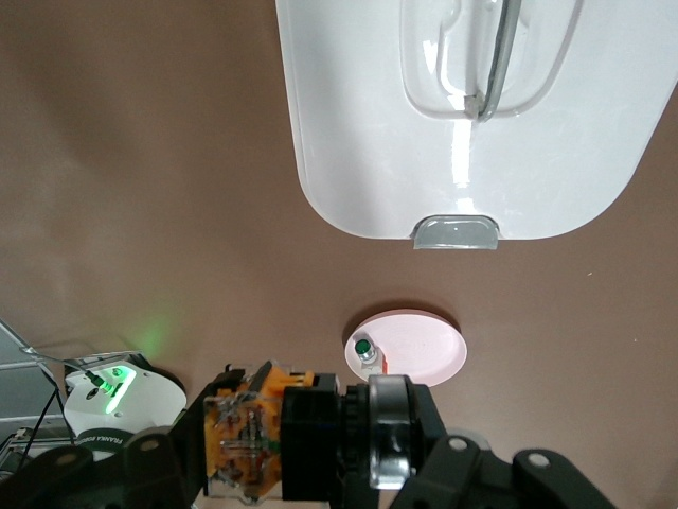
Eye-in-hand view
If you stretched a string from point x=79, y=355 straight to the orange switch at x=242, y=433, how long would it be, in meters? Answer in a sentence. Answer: The vector from point x=79, y=355 to the orange switch at x=242, y=433 has a length of 0.735 meters.
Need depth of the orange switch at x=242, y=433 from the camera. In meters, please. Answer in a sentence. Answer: The orange switch at x=242, y=433 appears at a camera distance of 0.123 meters.
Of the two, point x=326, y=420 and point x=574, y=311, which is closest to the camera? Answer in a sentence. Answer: Of point x=326, y=420 and point x=574, y=311, the lower depth value goes to point x=326, y=420.
